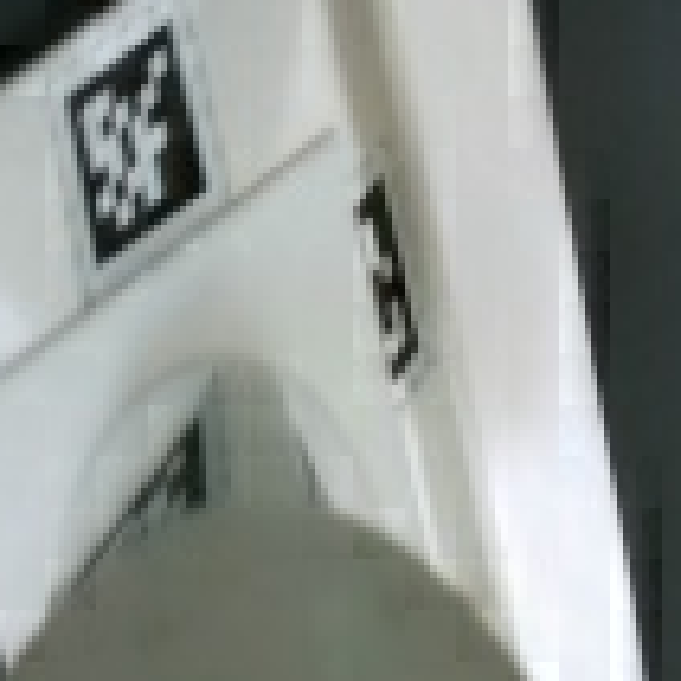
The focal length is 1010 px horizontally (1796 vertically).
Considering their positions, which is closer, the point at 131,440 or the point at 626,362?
the point at 131,440

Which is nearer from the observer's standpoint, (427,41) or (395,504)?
(395,504)

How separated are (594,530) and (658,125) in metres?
0.051

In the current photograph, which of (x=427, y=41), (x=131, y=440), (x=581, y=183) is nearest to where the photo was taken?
(x=131, y=440)

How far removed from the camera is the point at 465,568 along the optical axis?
19.7 centimetres

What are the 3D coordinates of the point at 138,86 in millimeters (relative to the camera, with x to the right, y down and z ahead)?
(-35, -24, 172)

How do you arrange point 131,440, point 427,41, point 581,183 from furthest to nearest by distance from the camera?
point 581,183
point 427,41
point 131,440

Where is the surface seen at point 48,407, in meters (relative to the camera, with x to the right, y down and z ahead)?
(-0.038, 0.005, 0.128)

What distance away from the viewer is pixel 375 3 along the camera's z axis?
0.172 meters

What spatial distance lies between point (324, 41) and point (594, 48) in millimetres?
57

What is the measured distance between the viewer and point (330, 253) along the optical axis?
13.1 centimetres

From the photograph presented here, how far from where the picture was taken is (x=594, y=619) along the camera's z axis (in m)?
0.184

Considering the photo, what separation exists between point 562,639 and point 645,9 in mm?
70

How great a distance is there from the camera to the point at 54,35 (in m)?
0.182

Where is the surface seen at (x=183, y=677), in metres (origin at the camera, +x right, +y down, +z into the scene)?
(-0.011, 0.013, 0.069)

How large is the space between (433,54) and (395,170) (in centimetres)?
2.3

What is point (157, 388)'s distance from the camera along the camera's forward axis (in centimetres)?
12.9

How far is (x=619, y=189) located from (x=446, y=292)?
0.165 feet

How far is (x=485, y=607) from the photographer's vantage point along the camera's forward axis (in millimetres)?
198

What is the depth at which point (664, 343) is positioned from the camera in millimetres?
212

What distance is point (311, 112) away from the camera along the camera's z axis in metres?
0.173
